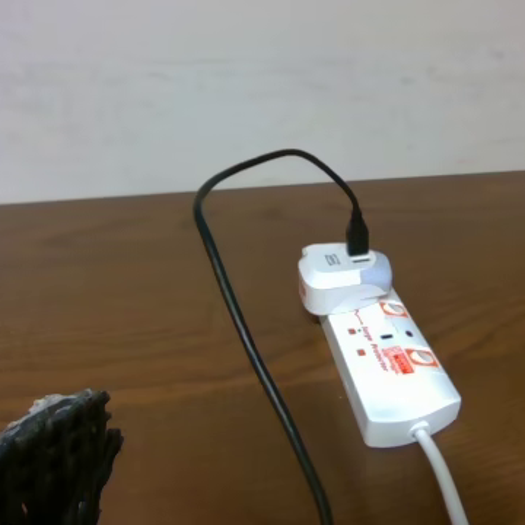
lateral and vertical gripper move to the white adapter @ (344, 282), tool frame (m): right 0.007, down 0.088
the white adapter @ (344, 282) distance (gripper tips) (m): 0.255
